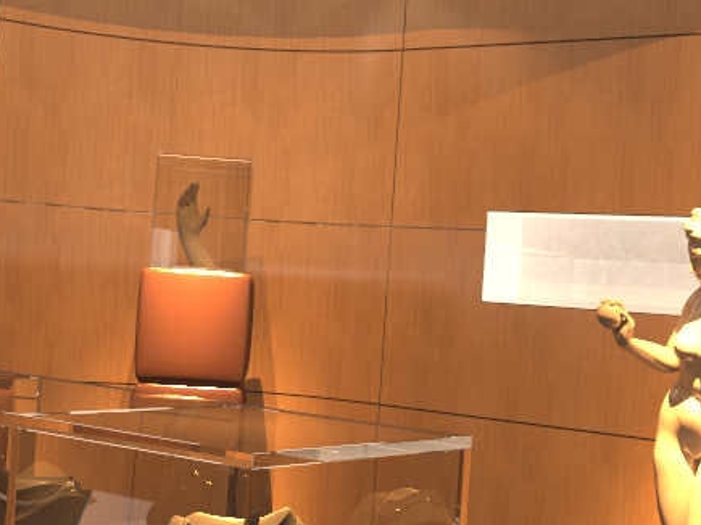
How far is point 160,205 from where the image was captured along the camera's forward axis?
6.22 metres

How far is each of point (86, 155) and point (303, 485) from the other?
4.82 meters

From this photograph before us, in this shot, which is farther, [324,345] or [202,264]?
[324,345]

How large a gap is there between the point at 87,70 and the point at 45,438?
4.59 meters

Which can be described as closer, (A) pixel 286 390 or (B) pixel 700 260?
(B) pixel 700 260

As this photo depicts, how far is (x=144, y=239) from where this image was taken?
23.0ft

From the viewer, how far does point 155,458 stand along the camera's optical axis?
7.82 feet

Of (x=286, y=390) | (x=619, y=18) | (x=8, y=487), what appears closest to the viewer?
(x=8, y=487)

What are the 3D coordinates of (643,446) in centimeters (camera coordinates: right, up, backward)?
(120, -76, -579)

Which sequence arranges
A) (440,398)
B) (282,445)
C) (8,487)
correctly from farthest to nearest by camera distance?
1. (440,398)
2. (8,487)
3. (282,445)

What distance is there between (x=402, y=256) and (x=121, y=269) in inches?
54.4

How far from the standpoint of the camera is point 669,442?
200 inches

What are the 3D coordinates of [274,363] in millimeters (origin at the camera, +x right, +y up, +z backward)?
(-363, -488, -6957)

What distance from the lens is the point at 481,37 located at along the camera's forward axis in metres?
6.42

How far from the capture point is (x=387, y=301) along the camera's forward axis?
6.68 m

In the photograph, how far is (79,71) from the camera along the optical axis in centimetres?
692

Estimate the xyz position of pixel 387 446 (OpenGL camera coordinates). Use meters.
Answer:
(0.07, -0.32, -2.51)

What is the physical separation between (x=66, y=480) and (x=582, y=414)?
3.77 m

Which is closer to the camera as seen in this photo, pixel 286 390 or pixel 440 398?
pixel 440 398

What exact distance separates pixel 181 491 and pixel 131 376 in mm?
4726

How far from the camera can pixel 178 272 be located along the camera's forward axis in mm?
6190

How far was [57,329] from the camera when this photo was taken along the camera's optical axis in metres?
6.89

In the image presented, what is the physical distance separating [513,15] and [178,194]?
5.48ft
